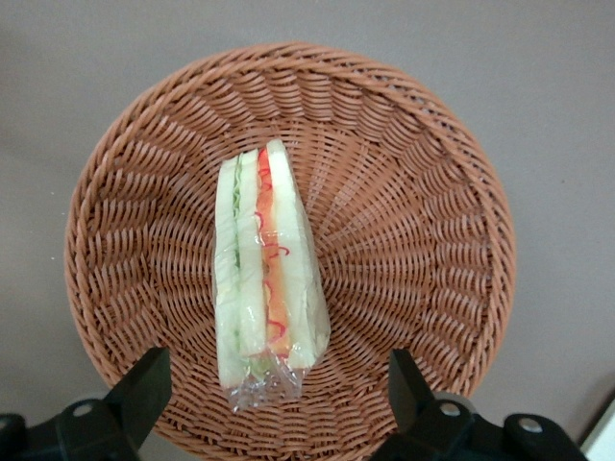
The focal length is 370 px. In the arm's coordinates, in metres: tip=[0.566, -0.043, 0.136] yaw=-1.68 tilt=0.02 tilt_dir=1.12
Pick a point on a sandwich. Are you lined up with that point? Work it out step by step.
Sandwich: at (264, 268)
Spot straight below the gripper: (284, 344)
Gap right in the image ≈ -0.011 m
Gap up in the image ≈ 0.031 m
Image right, in the arm's axes = (cos(yaw), sin(yaw)) = (cos(-1.68), sin(-1.68)) = (-0.109, -0.994)
Image up, in the arm's axes = (-sin(yaw), cos(yaw)) = (0.994, -0.109)
Move = gap right × image right + gap up × image up = -0.011 × (-0.109, -0.994) + 0.031 × (0.994, -0.109) = (0.032, 0.008) m
New position = tip + move = (0.566, -0.043) + (0.032, 0.008) = (0.598, -0.035) m
Distance to move = √(0.032² + 0.008²) = 0.033 m
Lined up (within 0.02 m)? 0.033 ≥ 0.02, so no
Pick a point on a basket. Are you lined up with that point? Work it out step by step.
Basket: at (412, 191)
Spot straight below the gripper: (284, 344)
Gap right in the image ≈ 0.085 m
Gap up in the image ≈ 0.066 m
Image right, in the arm's axes = (cos(yaw), sin(yaw)) = (cos(-1.68), sin(-1.68)) = (-0.109, -0.994)
Image up, in the arm's axes = (-sin(yaw), cos(yaw)) = (0.994, -0.109)
Move = gap right × image right + gap up × image up = 0.085 × (-0.109, -0.994) + 0.066 × (0.994, -0.109) = (0.056, -0.092) m
New position = tip + move = (0.566, -0.043) + (0.056, -0.092) = (0.622, -0.135) m
Distance to move = √(0.056² + (-0.092)²) = 0.108 m
Lined up (within 0.02 m)? 0.108 ≥ 0.02, so no
